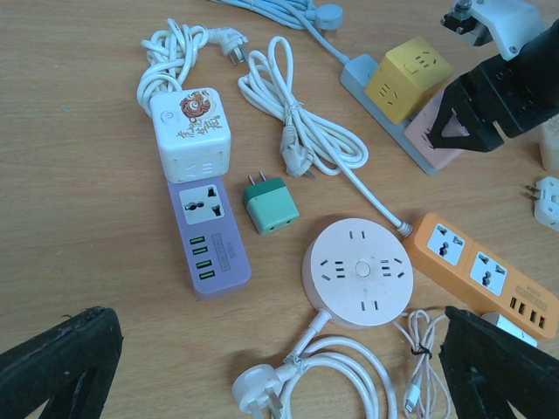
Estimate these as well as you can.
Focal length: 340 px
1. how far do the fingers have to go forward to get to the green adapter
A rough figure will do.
22 cm.
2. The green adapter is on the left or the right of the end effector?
Left.
